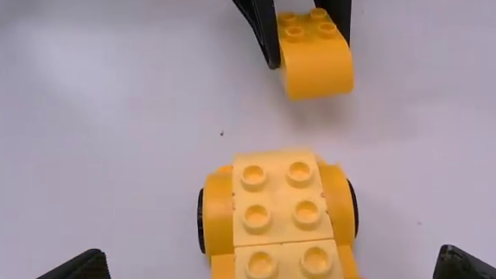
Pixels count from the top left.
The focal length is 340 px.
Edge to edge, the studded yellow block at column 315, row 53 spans 3.2 cm.
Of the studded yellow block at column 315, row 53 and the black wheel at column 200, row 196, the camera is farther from the studded yellow block.
